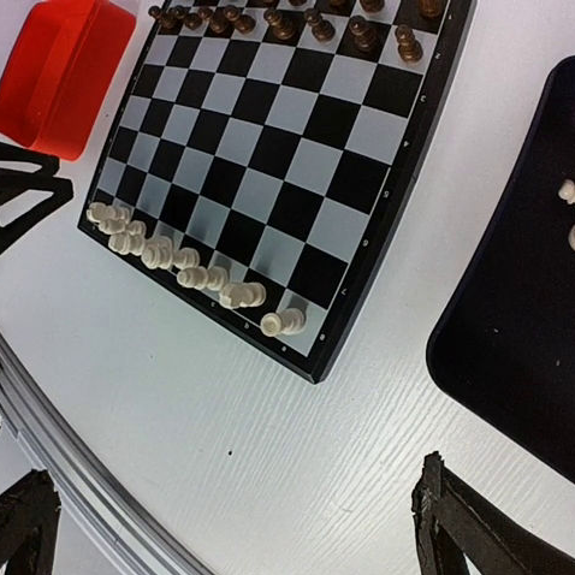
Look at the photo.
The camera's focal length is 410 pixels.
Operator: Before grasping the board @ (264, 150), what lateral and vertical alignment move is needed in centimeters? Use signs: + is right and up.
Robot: (2.3, 5.2)
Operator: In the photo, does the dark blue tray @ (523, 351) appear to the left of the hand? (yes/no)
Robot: no
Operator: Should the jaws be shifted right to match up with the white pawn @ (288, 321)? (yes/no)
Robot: yes
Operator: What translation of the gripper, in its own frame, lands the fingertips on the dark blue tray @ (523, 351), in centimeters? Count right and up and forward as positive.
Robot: (16.6, -3.0, 9.7)
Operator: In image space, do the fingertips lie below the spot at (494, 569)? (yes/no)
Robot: no
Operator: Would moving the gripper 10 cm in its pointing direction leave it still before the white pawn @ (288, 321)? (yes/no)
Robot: yes
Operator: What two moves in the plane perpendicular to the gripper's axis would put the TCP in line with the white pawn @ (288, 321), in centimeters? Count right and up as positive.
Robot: (3.4, -3.9)
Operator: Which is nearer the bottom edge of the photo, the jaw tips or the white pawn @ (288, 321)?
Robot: the jaw tips
